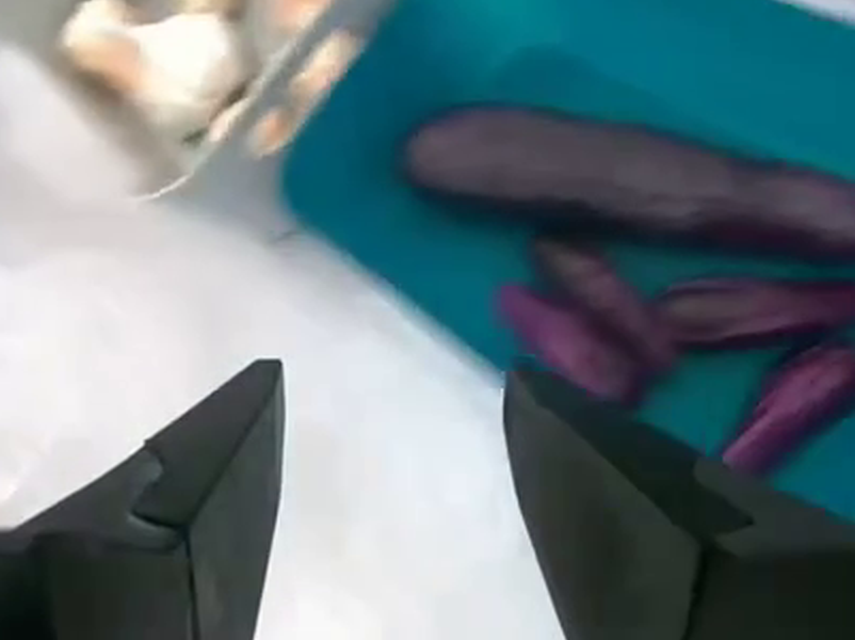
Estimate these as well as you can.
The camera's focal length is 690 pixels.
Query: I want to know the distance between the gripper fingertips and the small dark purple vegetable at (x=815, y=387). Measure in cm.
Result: Close to 15.1 centimeters.
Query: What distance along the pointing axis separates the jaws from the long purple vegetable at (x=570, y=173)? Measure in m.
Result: 0.125 meters or so.
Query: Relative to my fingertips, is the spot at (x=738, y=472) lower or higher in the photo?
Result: In the photo, the spot at (x=738, y=472) appears lower than the fingertips.
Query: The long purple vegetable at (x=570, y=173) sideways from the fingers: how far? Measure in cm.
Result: For the long purple vegetable at (x=570, y=173): 6.7 centimeters right.
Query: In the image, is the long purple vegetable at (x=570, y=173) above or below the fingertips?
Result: In the image, the long purple vegetable at (x=570, y=173) is above the fingertips.
